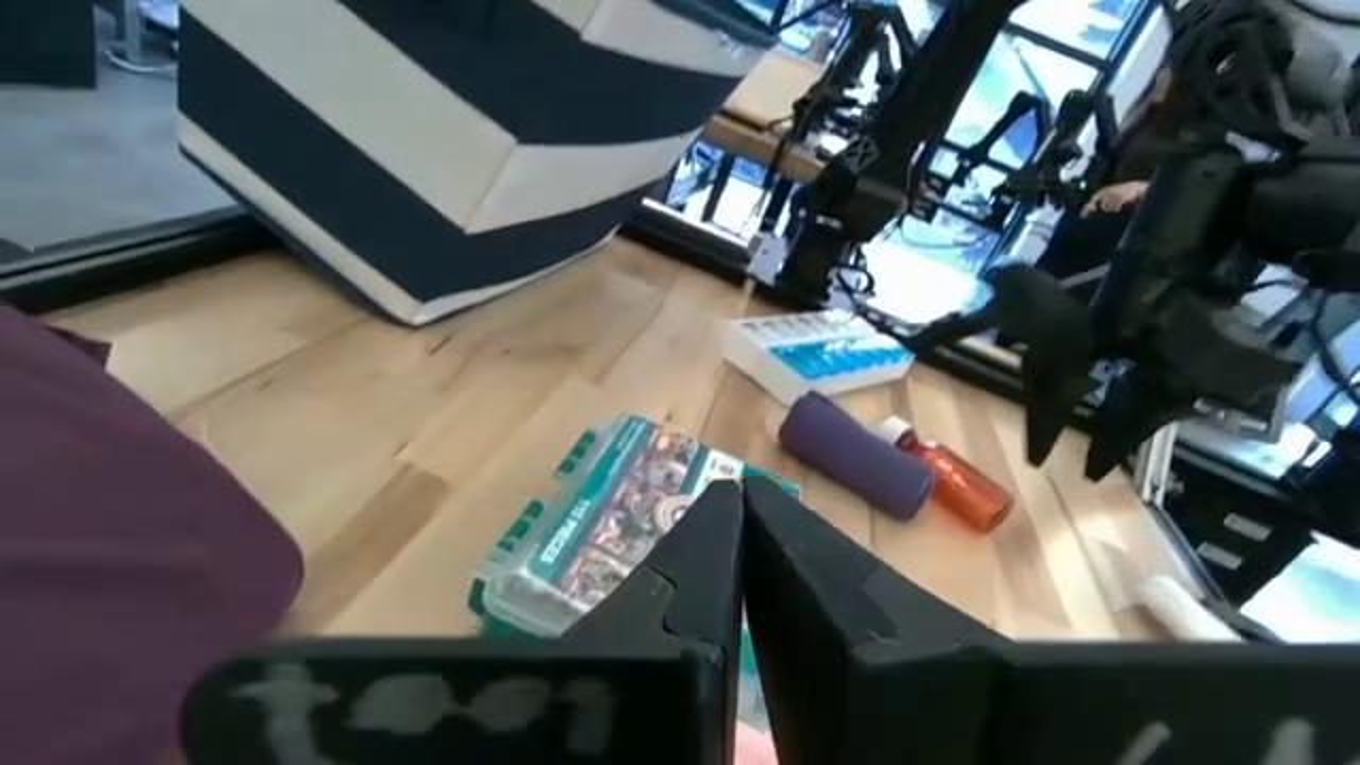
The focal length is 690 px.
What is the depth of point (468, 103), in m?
0.356
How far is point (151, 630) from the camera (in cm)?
18.6
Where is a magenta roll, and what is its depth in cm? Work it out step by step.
Position in the image: (823, 436)
Edge pixels: (788, 413), (925, 499)
Apparent size = sqrt((925 - 788)**2 + (499 - 413)**2) = 162 px
Actual size ~ 10.8 cm
Distance from the camera = focal length * actual size / apparent size = 690 * 10.8 / 162 = 46.0 cm
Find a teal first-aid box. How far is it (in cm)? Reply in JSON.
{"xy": [634, 470], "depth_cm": 33.0}
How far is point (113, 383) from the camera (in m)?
0.223
